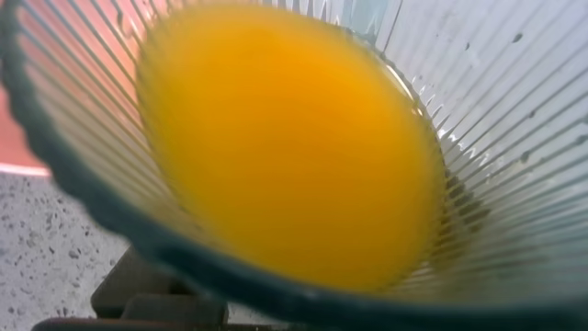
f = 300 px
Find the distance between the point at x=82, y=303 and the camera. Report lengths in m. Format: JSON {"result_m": 0.163}
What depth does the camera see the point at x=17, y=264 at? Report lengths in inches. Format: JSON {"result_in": 6.2}
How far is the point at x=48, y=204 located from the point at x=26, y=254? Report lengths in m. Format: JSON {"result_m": 0.028}
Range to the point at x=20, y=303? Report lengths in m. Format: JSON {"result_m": 0.153}
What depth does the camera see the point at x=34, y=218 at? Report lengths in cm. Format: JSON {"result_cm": 16.6}
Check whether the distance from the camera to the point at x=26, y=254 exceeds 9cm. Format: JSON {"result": true}
